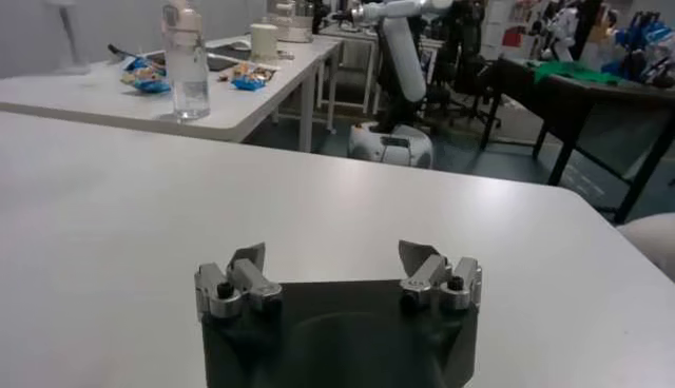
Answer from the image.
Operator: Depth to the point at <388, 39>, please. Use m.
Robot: approx. 1.99 meters
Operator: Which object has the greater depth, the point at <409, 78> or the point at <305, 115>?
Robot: the point at <409, 78>
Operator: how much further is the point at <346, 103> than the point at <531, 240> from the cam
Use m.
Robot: approx. 3.20 meters
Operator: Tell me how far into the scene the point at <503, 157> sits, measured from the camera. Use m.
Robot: approx. 2.93 meters
